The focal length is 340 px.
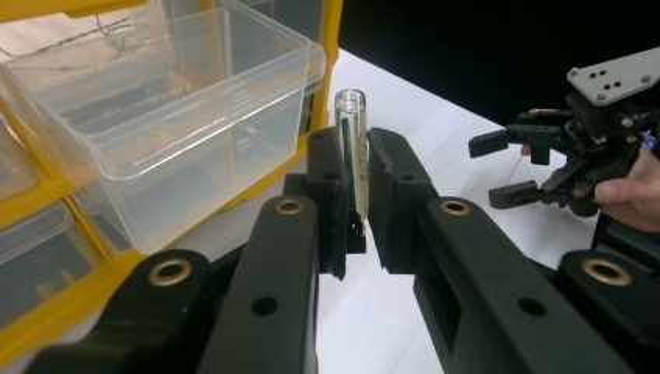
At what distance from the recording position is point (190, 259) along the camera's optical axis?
0.066 m

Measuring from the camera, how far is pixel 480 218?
75 millimetres

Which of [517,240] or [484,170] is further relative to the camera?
[484,170]

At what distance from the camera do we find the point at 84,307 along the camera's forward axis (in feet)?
0.804

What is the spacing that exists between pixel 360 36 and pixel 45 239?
99.4 cm

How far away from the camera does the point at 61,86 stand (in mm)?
166

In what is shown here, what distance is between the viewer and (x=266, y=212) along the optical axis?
7.8 centimetres

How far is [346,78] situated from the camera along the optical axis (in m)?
0.560

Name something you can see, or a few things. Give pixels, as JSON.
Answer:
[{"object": "single glass vial", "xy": [352, 147]}]

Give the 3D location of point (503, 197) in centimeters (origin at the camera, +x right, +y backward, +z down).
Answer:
(15.8, -30.8, 0.9)

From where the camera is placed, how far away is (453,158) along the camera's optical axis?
0.455m

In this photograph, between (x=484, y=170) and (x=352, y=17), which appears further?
(x=352, y=17)

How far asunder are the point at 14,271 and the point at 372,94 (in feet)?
1.536

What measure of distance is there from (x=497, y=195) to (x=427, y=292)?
26.4 centimetres

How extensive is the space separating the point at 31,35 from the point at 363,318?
27.8cm

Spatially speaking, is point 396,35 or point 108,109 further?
point 396,35

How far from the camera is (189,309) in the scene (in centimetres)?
5.5

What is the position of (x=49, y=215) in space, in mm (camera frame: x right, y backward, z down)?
(-164, -196, 17)
